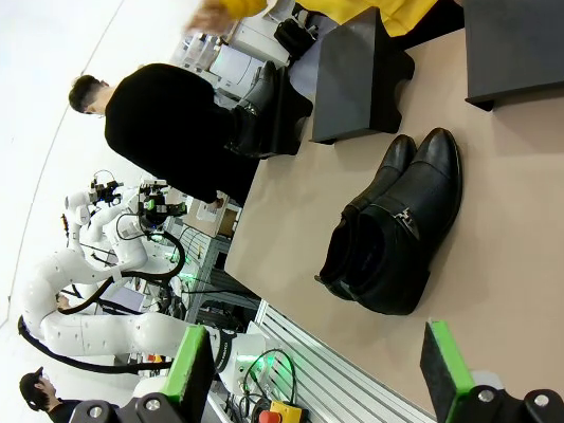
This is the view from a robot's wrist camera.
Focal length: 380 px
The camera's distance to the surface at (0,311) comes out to 4.07 meters.
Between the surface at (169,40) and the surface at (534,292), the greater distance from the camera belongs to the surface at (169,40).
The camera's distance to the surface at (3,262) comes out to 4.03 meters.
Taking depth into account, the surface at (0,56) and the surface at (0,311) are 3.24 meters apart.
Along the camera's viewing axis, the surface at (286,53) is 4.24 meters out.
